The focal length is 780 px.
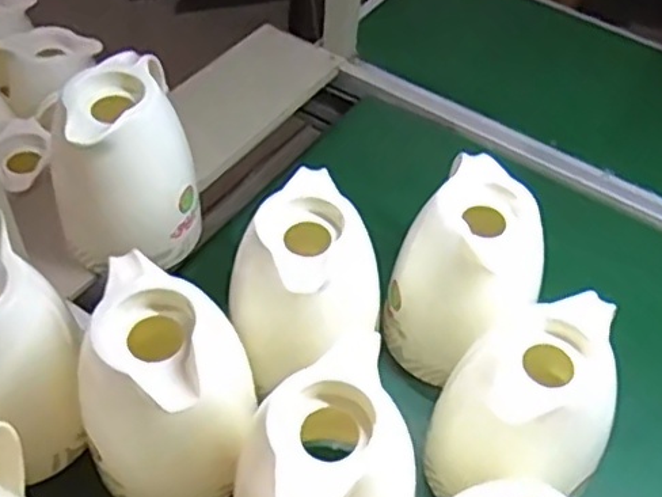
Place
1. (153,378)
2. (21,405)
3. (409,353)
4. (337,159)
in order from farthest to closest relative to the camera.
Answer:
1. (337,159)
2. (409,353)
3. (21,405)
4. (153,378)

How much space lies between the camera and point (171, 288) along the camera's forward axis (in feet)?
1.992

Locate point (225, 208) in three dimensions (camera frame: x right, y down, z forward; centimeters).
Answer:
(-15.2, -5.8, 113.9)

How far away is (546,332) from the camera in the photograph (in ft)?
2.049

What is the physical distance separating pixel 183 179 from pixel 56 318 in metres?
0.213

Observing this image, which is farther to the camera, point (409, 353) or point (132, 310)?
point (409, 353)

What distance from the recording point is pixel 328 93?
1136 millimetres

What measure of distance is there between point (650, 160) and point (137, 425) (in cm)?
88.7

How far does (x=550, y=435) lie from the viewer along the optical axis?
1.957 feet

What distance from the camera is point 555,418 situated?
0.582 metres

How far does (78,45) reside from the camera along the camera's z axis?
1.149m

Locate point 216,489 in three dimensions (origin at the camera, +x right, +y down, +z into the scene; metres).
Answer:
(-0.097, 0.204, 0.664)

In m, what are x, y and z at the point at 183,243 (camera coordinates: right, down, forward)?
(-0.161, -0.005, 0.858)

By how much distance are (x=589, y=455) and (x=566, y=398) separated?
80 mm

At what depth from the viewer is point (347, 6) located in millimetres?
1103

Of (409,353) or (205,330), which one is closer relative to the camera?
(205,330)

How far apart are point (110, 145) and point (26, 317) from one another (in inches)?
7.30

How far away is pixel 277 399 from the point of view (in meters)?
0.552

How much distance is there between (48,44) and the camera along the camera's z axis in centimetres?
116.4

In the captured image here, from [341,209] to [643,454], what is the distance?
39.1cm

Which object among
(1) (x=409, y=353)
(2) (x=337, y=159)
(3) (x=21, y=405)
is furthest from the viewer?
(2) (x=337, y=159)

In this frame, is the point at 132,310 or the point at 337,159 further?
the point at 337,159

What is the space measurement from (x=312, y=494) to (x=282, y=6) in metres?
2.298
